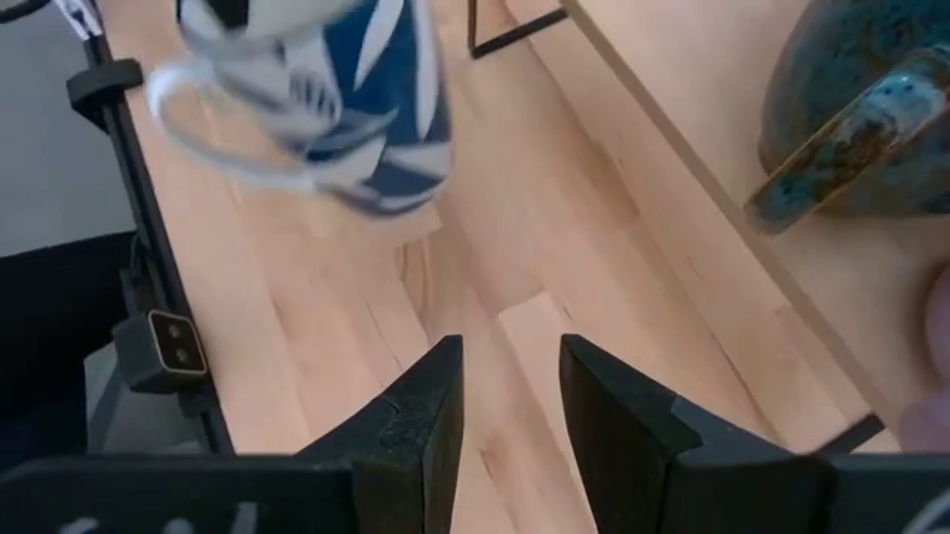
Should a rope on the handle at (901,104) be pulled rightwards to centre it in the frame? no
Which side of the speckled teal-and-brown glazed mug is its far side from the gripper, right or left, as the camera sees it? right
To push the speckled teal-and-brown glazed mug off the farther of the photo's left and right edges, which side of it do I poke, left or right? right
After flipping this image so left swaps with right, is the handle on the right or left? left
